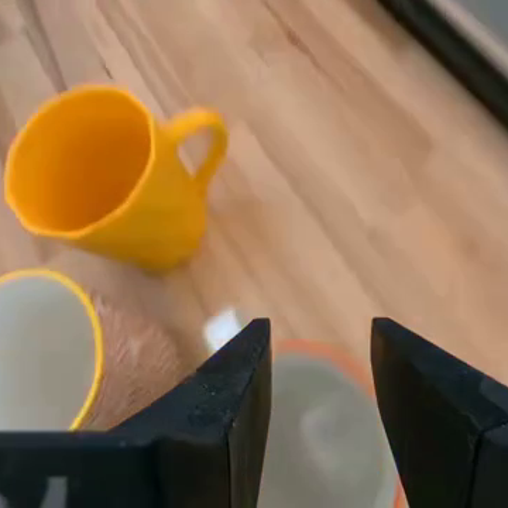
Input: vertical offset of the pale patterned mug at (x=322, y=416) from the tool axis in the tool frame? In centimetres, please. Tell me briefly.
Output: You'd move 12.5 cm down.
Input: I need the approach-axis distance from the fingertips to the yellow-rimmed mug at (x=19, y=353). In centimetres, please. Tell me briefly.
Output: I'd say 9.0 cm.
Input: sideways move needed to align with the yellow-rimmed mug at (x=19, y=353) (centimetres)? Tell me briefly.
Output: Around 13.6 cm left.
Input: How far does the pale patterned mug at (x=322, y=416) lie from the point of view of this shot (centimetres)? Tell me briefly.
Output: Somewhere near 26.6 cm.
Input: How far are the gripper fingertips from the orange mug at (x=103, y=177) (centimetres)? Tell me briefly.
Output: roughly 24.5 cm
